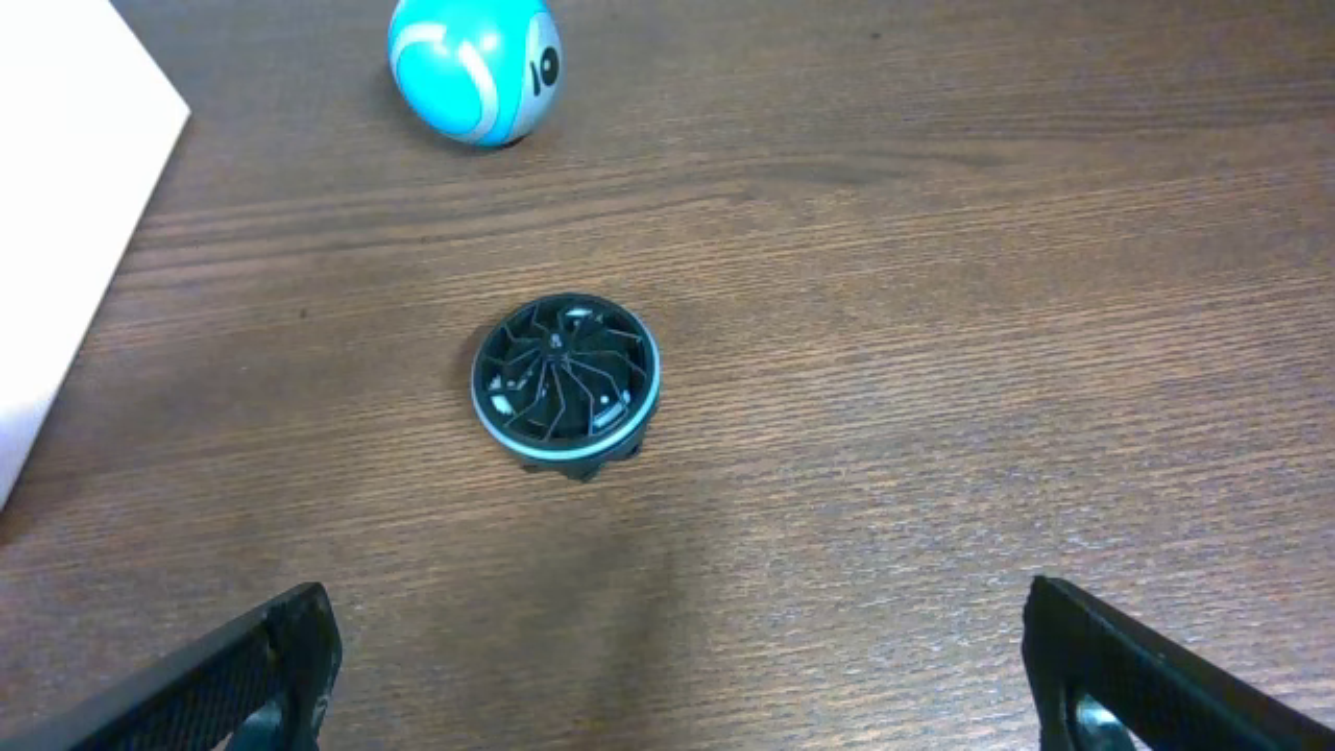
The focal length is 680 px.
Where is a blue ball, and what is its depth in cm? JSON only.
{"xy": [474, 49], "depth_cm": 21.9}
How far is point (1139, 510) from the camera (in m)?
0.19
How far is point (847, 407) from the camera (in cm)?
20.5
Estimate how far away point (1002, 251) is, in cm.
23.4
